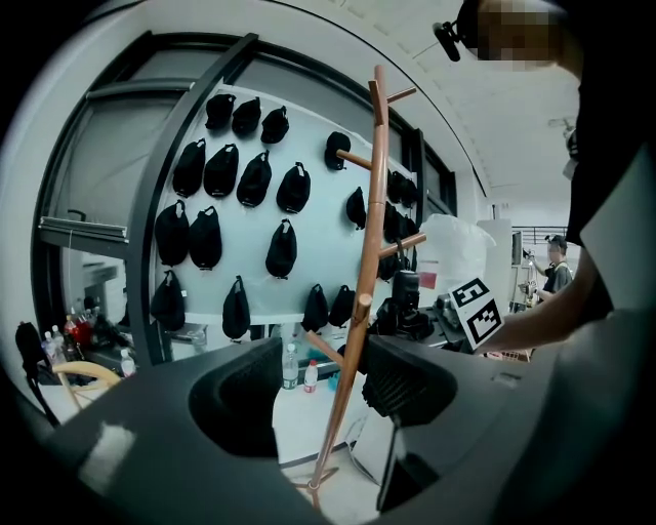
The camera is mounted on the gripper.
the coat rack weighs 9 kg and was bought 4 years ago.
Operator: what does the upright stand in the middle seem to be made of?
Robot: wood
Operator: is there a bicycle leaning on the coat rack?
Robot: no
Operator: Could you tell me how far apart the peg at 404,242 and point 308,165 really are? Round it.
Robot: That's roughly 0.77m.
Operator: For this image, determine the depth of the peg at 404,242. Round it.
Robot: The camera is 0.25m from the peg at 404,242.
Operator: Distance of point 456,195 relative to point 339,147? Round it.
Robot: Close to 1.94m.
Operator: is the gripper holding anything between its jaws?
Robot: no, nothing that i can see
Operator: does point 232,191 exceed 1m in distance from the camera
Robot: No.
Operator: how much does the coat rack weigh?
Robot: 9 kg
